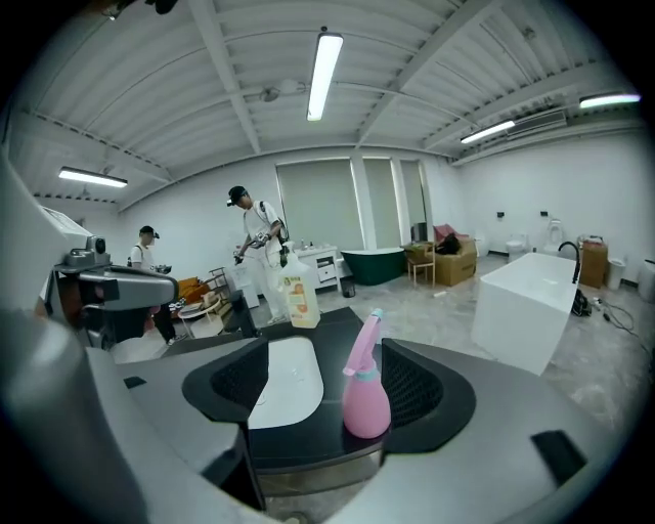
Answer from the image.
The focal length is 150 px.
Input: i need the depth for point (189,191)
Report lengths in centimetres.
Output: Approximately 220.6 centimetres.
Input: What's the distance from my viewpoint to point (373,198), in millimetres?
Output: Roughly 3056 millimetres from the viewpoint.
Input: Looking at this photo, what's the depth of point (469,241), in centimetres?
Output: I'd say 204.6 centimetres.
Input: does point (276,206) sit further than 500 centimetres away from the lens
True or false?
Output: false
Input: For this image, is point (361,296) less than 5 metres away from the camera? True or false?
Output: true
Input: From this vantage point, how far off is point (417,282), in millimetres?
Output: 2376 millimetres, roughly.
